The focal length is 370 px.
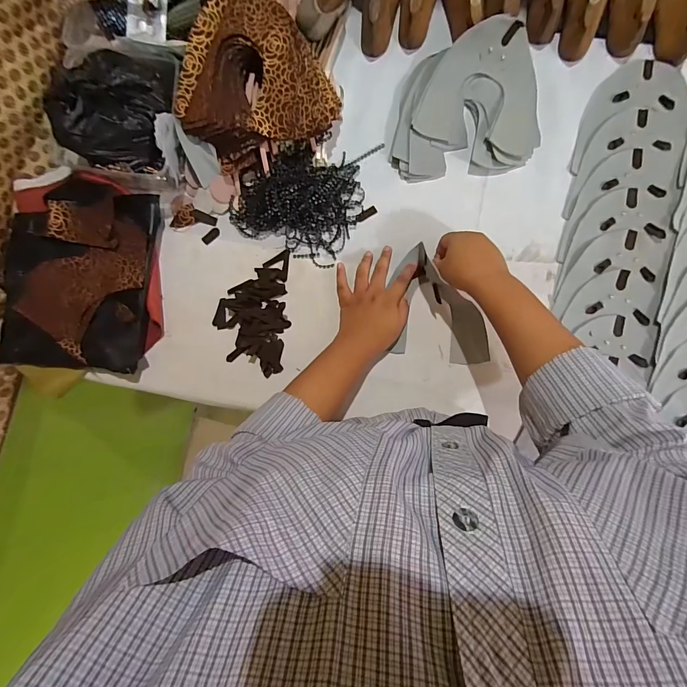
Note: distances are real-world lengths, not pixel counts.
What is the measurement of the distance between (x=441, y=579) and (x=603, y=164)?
56.3 centimetres

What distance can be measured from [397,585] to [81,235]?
0.59 m

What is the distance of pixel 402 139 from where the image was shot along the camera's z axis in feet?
1.65

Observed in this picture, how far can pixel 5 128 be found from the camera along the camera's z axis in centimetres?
49.7

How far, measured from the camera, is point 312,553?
0.17m

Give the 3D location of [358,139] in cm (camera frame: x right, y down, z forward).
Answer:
(2.2, -28.9, 52.1)

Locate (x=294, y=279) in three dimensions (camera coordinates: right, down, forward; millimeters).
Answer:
(-69, -89, 509)

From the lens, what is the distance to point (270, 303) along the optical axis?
0.50 meters

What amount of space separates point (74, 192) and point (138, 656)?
565 millimetres

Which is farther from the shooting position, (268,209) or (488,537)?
(268,209)

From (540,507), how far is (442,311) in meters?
0.34

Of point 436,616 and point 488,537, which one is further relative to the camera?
point 488,537

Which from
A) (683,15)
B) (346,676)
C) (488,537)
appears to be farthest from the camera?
(683,15)

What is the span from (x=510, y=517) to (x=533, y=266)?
0.39 metres

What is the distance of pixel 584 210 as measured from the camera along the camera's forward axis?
0.48 m

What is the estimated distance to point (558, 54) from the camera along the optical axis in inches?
19.74

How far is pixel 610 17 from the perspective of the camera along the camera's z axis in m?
0.49

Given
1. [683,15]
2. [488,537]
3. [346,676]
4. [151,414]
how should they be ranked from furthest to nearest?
1. [151,414]
2. [683,15]
3. [488,537]
4. [346,676]

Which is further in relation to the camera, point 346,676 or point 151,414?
point 151,414

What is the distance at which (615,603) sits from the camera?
0.14m

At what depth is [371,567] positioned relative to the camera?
16.0 centimetres

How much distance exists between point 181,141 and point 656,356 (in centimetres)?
66.4

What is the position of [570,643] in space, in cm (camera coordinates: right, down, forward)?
(8.4, 11.2, 13.6)
